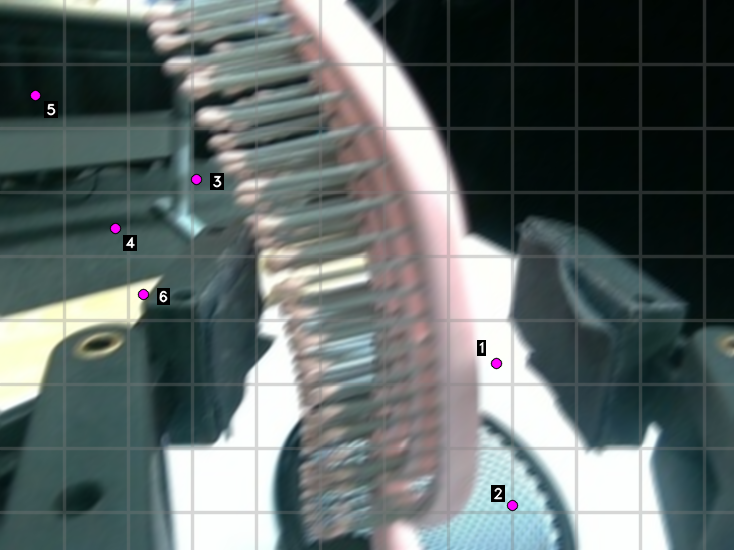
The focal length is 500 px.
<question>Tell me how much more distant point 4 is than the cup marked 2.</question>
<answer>about 1.525 metres</answer>
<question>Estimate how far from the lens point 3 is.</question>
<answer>about 2.148 metres</answer>
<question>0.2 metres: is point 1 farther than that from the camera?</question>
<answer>yep</answer>
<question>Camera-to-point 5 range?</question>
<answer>about 1.416 metres</answer>
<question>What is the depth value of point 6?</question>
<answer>about 0.385 metres</answer>
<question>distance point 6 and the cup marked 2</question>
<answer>about 0.320 metres</answer>
